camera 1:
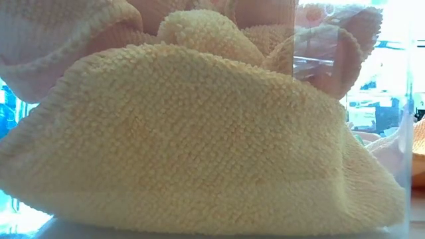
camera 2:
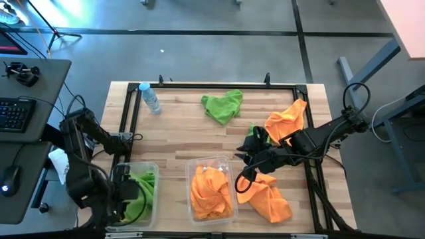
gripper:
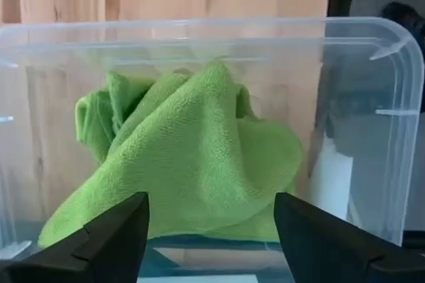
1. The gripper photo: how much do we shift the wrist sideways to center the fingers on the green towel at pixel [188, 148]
left 0.5 inches
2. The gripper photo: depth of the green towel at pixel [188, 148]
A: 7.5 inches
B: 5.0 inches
A
